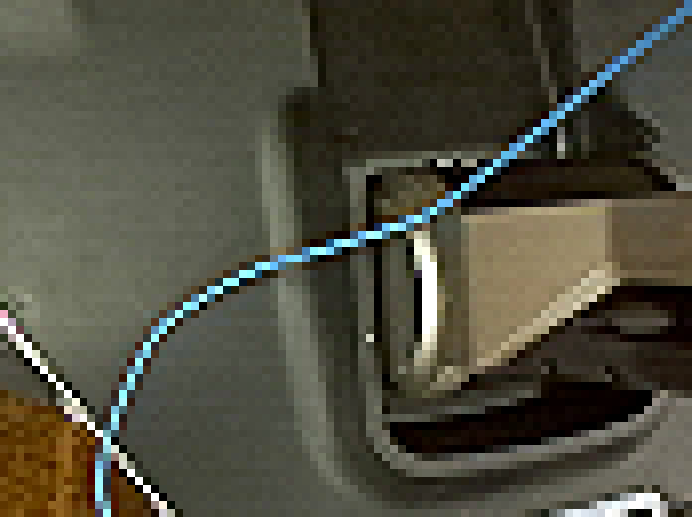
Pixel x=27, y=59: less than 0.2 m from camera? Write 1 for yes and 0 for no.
0
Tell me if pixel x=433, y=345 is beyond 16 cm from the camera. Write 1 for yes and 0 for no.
1
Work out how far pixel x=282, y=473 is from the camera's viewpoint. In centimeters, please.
42.7 cm
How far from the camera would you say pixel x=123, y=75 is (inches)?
15.8 in
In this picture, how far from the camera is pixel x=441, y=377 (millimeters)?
373 mm
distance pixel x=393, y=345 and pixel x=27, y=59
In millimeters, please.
252 mm
